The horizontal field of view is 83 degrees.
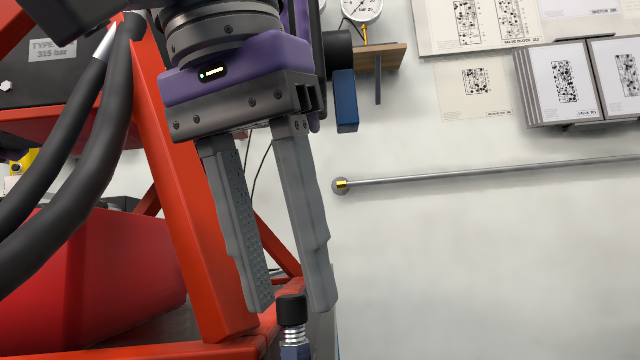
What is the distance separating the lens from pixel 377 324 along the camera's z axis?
4.140ft

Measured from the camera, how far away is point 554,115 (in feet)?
4.260

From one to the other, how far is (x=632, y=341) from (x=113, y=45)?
167.6cm

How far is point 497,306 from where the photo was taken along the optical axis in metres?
1.259

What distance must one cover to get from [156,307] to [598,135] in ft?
5.176

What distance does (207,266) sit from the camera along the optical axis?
23.6 centimetres

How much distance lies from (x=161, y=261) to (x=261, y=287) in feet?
0.862

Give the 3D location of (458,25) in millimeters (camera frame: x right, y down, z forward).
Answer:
(546, -609, 1424)

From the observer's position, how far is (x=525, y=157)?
134.6cm

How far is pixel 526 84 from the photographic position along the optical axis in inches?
52.64

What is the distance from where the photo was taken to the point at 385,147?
1371 millimetres

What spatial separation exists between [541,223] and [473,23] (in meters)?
0.807

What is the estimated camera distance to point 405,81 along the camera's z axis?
141.5 cm

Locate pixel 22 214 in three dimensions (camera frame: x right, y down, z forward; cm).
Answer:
(-19.1, 2.2, 23.2)

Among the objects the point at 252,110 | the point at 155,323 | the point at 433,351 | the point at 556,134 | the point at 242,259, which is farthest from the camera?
the point at 556,134

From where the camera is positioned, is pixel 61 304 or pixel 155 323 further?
pixel 155 323

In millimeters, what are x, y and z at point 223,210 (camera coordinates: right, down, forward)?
(-57, 18, 213)

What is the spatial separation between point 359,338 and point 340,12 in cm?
125.7

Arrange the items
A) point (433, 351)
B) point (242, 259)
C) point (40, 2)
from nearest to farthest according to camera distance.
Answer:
point (40, 2)
point (242, 259)
point (433, 351)

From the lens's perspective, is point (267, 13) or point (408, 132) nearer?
point (267, 13)

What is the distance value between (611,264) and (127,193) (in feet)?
5.835

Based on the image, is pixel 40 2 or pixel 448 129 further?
pixel 448 129

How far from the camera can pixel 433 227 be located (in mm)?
1313
